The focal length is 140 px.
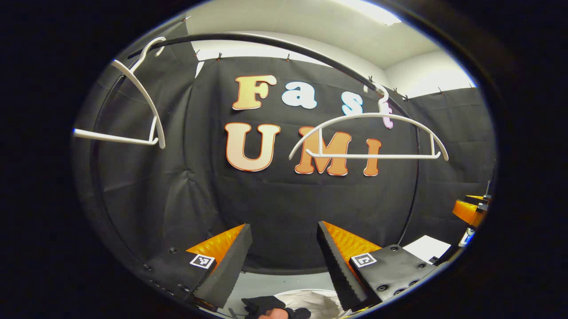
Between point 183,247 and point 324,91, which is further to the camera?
point 324,91

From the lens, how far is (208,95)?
759 millimetres

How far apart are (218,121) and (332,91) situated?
806 millimetres

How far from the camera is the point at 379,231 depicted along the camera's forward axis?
74.9 cm

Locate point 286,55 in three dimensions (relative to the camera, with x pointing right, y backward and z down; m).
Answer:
(0.028, -0.843, -0.988)

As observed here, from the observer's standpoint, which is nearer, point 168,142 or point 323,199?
point 168,142

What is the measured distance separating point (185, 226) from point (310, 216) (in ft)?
2.687

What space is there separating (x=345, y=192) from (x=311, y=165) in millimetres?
316

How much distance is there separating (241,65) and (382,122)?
1.183 m

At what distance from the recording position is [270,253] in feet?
2.777

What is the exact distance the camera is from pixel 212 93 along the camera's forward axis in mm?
767

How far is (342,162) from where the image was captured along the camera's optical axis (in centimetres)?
85.1

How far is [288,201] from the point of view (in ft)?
2.739

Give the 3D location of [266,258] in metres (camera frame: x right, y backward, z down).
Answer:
(-0.130, -0.844, 0.840)

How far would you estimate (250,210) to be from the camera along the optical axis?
2.676ft

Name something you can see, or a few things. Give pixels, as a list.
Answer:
- white laundry hamper (317, 303)
- black rail (275, 42)

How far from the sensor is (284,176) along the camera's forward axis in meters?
0.827
